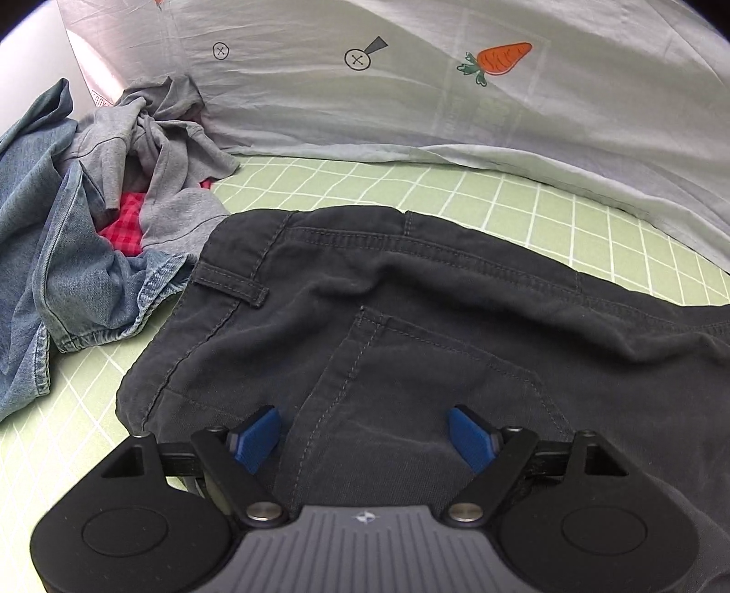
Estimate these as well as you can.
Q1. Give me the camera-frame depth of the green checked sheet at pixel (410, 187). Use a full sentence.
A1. The depth at the green checked sheet at pixel (410, 187) is 29.5 centimetres.

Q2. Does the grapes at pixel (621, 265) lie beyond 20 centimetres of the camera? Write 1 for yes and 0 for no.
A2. I can't tell, because I don't see any grapes.

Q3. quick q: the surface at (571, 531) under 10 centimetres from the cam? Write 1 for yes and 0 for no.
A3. 1

